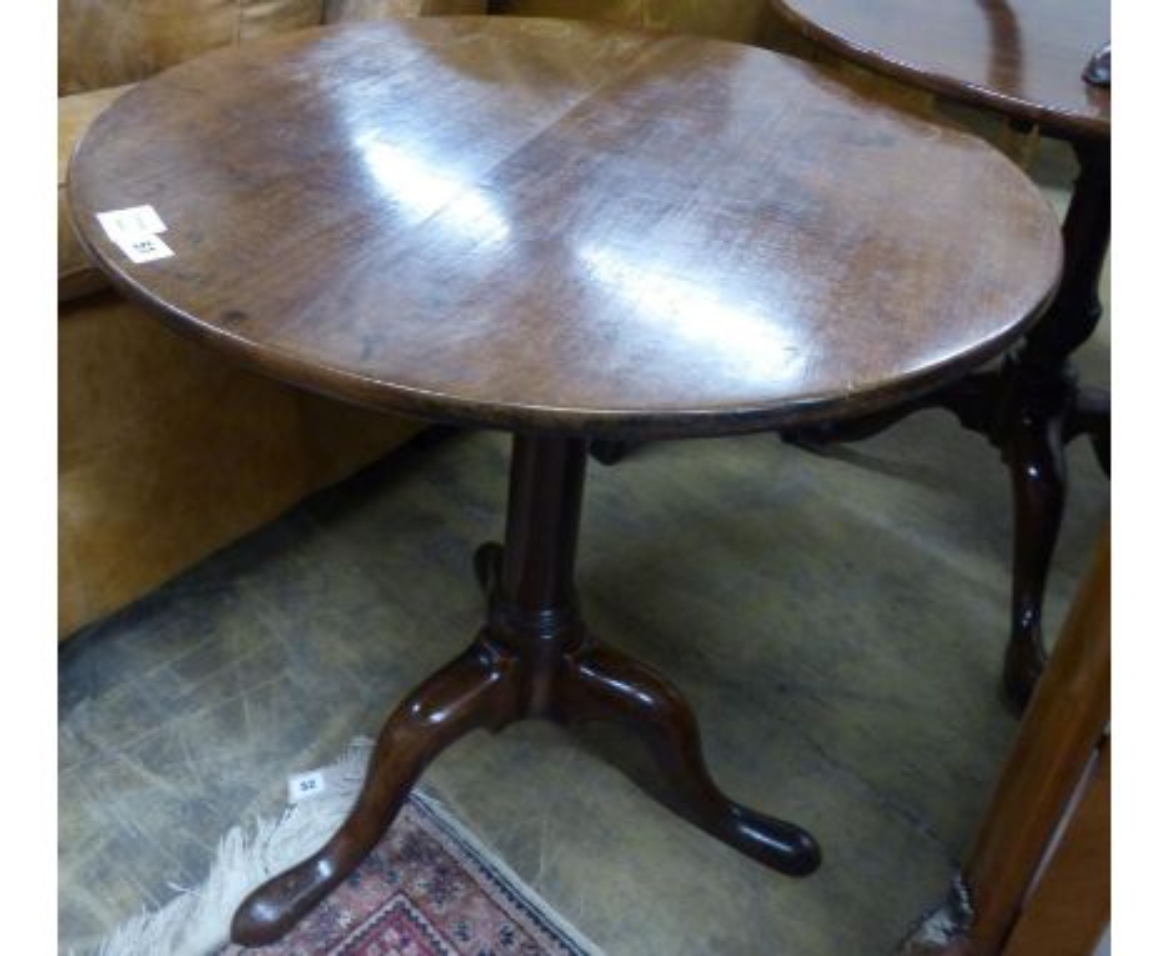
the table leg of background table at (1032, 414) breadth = 0.38m
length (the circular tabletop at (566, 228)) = 0.74m
